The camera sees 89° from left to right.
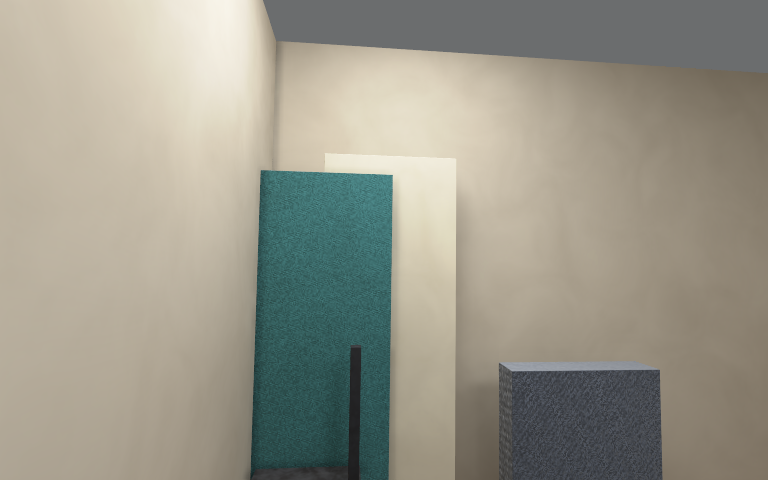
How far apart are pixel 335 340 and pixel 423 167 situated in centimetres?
85.3

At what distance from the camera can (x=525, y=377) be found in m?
1.569

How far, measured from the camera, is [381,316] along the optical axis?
164.8cm

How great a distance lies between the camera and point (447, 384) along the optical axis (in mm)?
1723

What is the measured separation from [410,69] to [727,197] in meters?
1.832

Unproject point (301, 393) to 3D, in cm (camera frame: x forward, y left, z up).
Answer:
(160.1, 34.0, -63.2)

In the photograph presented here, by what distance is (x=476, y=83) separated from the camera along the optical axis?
1.997 m

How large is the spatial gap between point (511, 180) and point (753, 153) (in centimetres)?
138.2

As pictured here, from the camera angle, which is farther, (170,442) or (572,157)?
(572,157)

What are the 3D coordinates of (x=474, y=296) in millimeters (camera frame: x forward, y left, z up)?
(1935, -450, -281)

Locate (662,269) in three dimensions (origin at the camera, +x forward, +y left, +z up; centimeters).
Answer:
(203.6, -145.8, -15.4)

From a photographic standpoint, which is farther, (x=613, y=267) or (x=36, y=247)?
(x=613, y=267)

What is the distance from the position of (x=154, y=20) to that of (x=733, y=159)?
2.704 metres

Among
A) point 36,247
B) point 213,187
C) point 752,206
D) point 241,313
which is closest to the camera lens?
point 36,247

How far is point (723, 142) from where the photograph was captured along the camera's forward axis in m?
2.109

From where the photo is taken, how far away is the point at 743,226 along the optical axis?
2.092m

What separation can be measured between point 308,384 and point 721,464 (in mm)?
2166

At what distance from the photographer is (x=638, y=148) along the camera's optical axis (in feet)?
6.761

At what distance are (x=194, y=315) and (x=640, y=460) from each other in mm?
1796

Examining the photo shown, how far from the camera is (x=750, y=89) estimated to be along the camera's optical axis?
7.028ft

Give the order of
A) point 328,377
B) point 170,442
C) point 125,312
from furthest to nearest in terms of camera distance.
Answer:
1. point 328,377
2. point 170,442
3. point 125,312

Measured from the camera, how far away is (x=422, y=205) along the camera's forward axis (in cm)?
175.7
